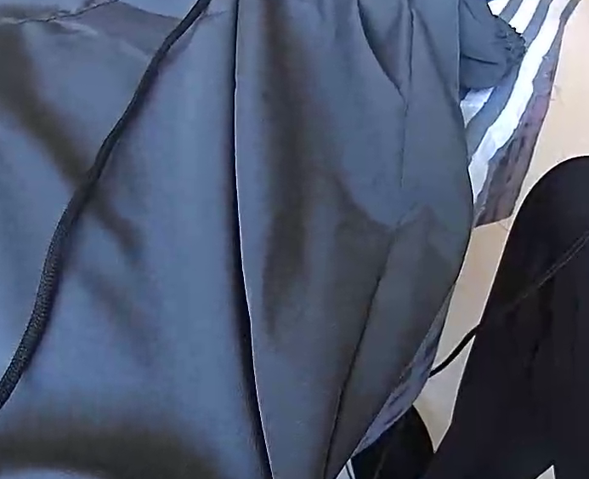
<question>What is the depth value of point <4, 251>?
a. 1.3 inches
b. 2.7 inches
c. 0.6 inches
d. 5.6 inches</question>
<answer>d. 5.6 inches</answer>
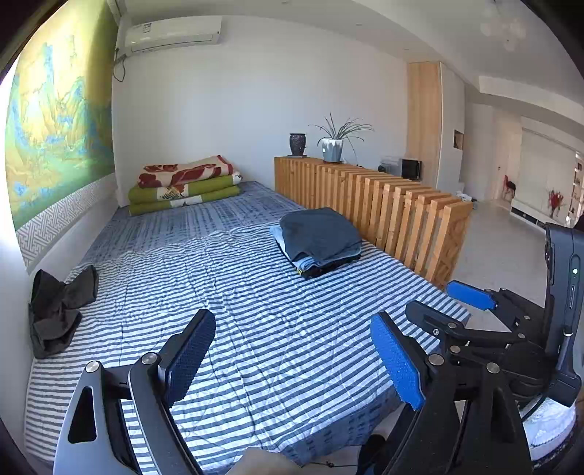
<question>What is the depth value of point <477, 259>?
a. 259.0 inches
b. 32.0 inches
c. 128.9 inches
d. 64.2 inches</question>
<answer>d. 64.2 inches</answer>
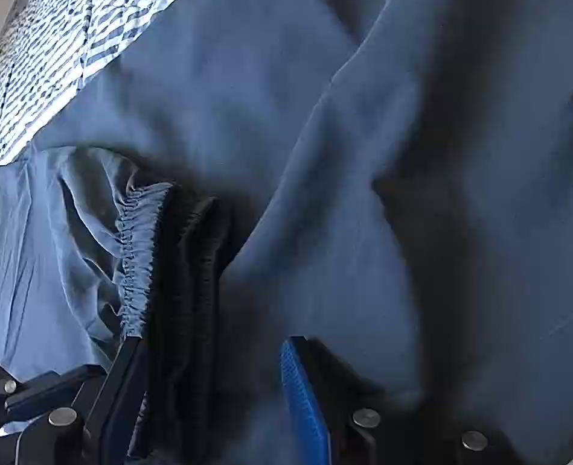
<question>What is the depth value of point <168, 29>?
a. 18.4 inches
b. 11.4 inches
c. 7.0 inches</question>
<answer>c. 7.0 inches</answer>
